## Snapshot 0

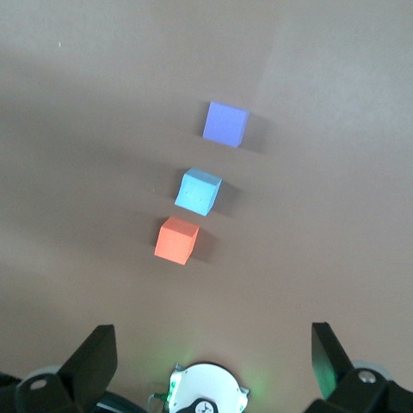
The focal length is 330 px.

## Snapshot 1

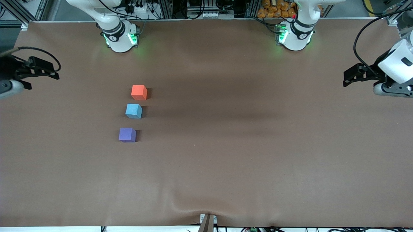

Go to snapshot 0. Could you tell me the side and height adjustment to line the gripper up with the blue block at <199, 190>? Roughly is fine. Left: 0.05 metres, then up: 0.04 metres.
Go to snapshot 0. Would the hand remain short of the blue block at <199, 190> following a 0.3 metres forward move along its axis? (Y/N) Y.
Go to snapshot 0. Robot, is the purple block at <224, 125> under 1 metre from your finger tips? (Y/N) Y.
